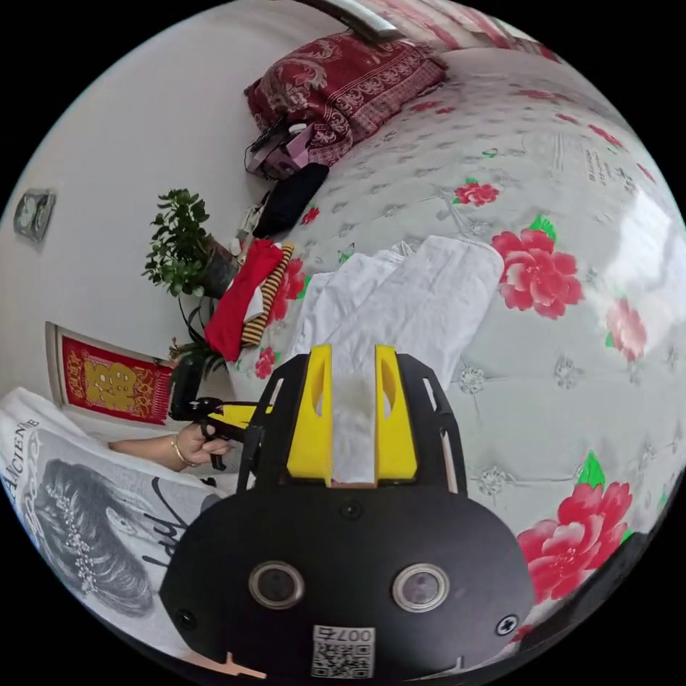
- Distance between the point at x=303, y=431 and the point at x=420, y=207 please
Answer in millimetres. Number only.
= 469
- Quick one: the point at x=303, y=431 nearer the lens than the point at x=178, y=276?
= yes
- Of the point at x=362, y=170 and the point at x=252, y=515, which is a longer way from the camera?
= point at x=362, y=170
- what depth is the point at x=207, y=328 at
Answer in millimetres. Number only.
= 663
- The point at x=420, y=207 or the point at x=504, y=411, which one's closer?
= point at x=504, y=411
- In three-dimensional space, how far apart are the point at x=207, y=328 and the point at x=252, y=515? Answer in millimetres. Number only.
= 796
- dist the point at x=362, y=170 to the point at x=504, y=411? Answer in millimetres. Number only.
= 786
